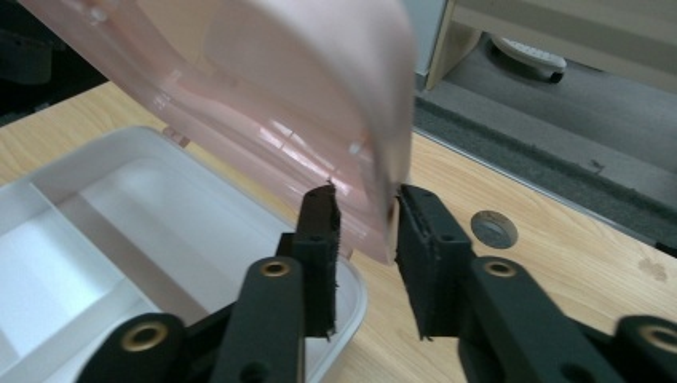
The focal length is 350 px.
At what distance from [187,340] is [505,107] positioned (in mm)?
1694

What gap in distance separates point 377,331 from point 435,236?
0.792 ft

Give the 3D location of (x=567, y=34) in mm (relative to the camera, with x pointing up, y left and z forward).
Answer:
(528, -772, 1157)

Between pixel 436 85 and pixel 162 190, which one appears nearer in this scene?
pixel 162 190

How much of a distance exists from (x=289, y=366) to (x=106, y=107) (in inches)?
21.23

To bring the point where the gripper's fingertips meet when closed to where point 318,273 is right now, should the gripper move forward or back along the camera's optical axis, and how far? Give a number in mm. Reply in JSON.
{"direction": "back", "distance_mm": 36}

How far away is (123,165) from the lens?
26.0 centimetres

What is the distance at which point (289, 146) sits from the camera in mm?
188

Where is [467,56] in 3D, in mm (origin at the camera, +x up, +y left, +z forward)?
(702, -674, 1803)

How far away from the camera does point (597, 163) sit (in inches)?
51.28

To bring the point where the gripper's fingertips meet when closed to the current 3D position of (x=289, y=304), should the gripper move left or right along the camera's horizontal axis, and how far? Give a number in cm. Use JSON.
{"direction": "left", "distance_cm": 1.7}

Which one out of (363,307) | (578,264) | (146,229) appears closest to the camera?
(363,307)

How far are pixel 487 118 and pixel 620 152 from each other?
51.2cm

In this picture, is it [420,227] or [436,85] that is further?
[436,85]

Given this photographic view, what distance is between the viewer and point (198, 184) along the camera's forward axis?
255 millimetres

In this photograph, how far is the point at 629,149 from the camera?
136.4 cm

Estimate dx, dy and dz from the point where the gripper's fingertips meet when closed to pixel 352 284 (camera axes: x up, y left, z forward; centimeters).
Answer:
(-4.3, 0.1, 7.3)

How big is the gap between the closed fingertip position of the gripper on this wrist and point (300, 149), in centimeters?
8.3

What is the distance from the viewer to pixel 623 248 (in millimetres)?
359

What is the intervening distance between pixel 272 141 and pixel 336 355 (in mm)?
114

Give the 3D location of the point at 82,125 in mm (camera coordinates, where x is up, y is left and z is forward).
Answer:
(85, 328, 442)

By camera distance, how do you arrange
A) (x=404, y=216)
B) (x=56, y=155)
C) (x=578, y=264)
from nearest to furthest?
(x=404, y=216) → (x=578, y=264) → (x=56, y=155)

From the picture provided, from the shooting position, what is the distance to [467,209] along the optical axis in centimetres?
38.3

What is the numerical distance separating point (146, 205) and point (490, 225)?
12.94 inches

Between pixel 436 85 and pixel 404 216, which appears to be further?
pixel 436 85

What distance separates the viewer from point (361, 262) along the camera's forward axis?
1.094 ft

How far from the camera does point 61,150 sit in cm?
41.1
